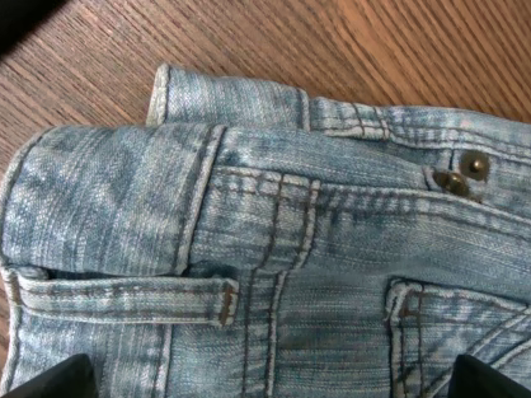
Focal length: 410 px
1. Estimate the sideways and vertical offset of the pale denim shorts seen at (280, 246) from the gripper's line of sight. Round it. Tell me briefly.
0cm right and 2cm up.
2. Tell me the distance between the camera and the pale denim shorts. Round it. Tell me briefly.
10cm, roughly.
